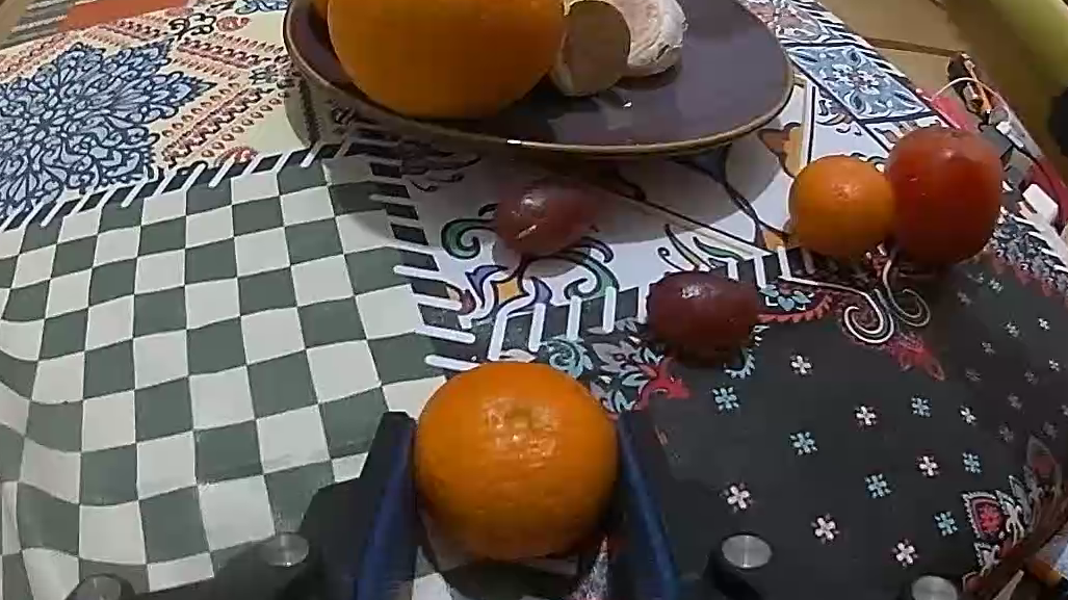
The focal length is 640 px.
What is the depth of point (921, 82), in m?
0.788
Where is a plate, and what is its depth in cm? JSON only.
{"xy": [735, 86], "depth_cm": 22.5}
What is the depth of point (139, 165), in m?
0.188
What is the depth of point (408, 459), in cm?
10.5
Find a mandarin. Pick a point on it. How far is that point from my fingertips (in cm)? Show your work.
Where the fingertips would meet: pixel (519, 434), depth ≈ 13.1 cm
Mandarin: pixel (514, 458), depth ≈ 9.9 cm
Forward = object depth − fingertip depth = 9.9 − 13.1 = -3.2 cm
Right of the fingertips ≈ -0.1 cm
Down from the fingertips ≈ -0.4 cm
Total distance = √(forward² + right² + down²) = √((-3.2)² + (-0.1)² + (-0.4)²) = 3.2 cm
